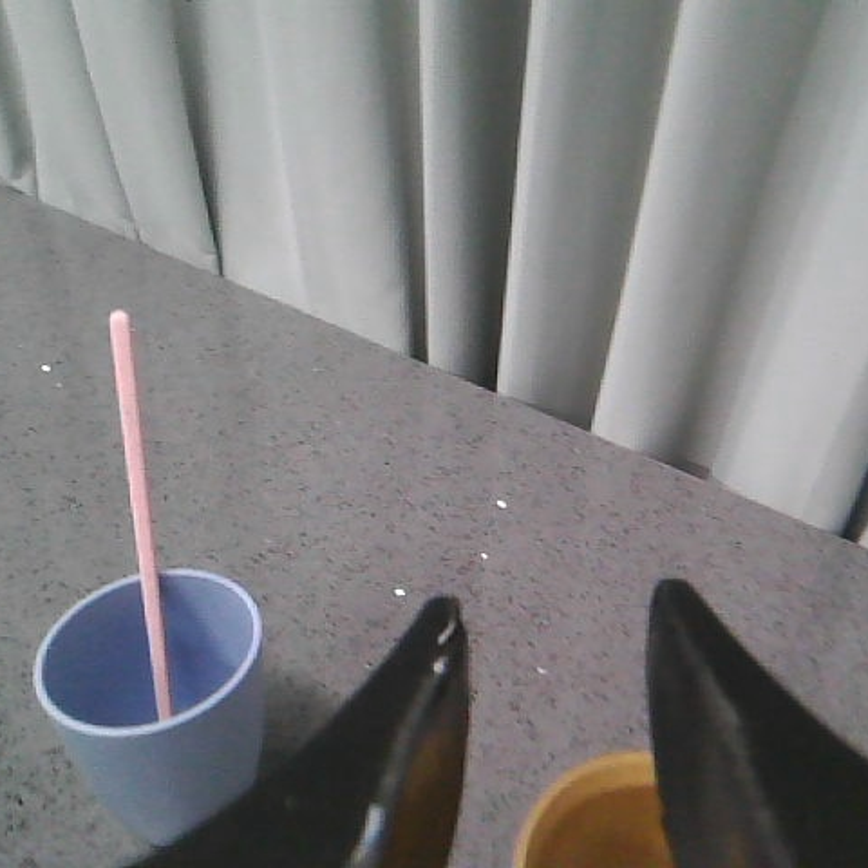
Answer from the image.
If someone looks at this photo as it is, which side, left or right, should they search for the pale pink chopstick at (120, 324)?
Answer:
left
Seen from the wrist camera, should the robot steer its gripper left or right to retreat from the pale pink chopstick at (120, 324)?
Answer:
right
